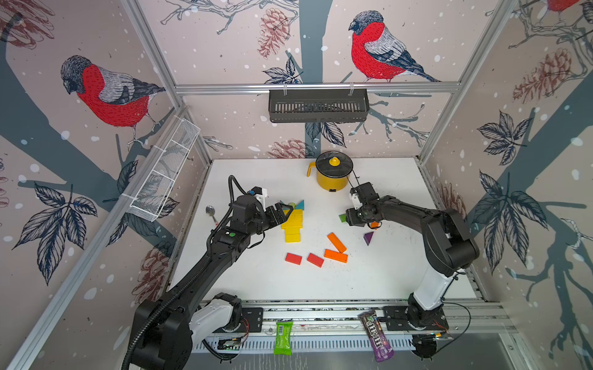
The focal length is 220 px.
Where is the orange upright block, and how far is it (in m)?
(341, 248), 0.903 m
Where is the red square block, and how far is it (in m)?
(291, 257), 0.880 m
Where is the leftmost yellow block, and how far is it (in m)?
(290, 238), 0.936 m
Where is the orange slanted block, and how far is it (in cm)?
(339, 256), 88.1 cm
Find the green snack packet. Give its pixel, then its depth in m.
(283, 329), 0.715 m
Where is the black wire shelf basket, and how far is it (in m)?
(302, 109), 1.069 m
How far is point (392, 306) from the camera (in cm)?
79.6
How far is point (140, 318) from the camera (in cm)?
40.4
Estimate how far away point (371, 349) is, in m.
0.699
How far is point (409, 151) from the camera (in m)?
1.237
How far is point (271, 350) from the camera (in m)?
0.704
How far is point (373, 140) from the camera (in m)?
1.199
